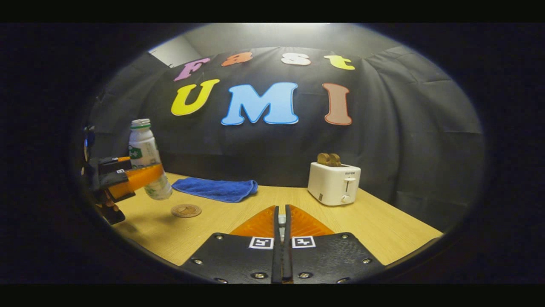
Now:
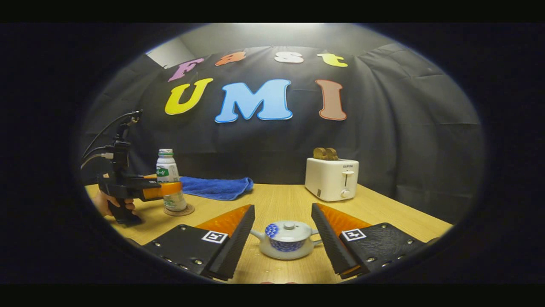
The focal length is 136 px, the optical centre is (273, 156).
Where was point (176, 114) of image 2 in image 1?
[183, 115]
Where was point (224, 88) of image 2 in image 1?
[230, 89]
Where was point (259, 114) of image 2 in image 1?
[266, 118]
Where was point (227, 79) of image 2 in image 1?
[233, 80]
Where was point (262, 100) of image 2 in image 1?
[269, 104]
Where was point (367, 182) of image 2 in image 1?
[368, 187]
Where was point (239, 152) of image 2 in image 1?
[244, 154]
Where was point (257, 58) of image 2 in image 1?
[264, 59]
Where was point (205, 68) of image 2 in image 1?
[211, 68]
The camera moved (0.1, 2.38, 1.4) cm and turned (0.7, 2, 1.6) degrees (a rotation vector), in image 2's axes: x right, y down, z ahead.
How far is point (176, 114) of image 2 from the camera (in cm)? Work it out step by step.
Match in image 1: (183, 115)
Lens distortion: too large to triangulate
Depth by eye ≈ 59.5 cm
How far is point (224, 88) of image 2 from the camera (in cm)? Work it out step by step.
Match in image 1: (230, 89)
Lens distortion: too large to triangulate
Depth by eye ≈ 60.2 cm
